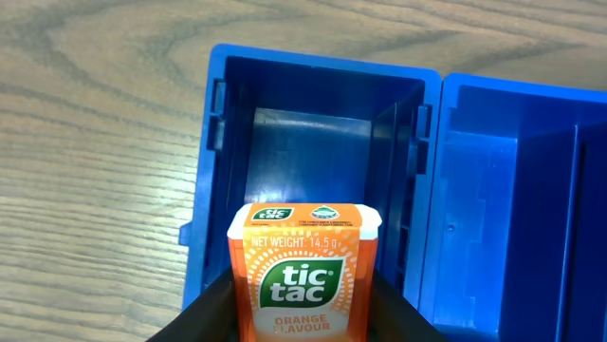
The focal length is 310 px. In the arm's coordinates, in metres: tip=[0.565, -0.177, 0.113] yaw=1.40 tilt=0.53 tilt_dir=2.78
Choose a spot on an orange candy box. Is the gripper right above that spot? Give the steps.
Orange candy box: at (303, 275)
Spot straight below the gripper: (297, 285)
Offset right in the picture ≈ 0.000 m
Offset up in the picture ≈ 0.009 m
Picture right, in the arm's axes = (cos(yaw), sin(yaw)) = (cos(1.40), sin(1.40)) = (0.170, 0.985)
Picture up, in the arm's axes = (-sin(yaw), cos(yaw)) = (-0.985, 0.170)
Move = offset right × picture right + offset up × picture up = 0.000 × (0.170, 0.985) + 0.009 × (-0.985, 0.170) = (-0.009, 0.002) m
New position = tip + move = (0.565, -0.177) + (-0.009, 0.002) = (0.556, -0.175) m
Distance to move = √((-0.009)² + 0.002²) = 0.009 m
Lined up (within 0.02 m)? 0.009 < 0.02, so yes
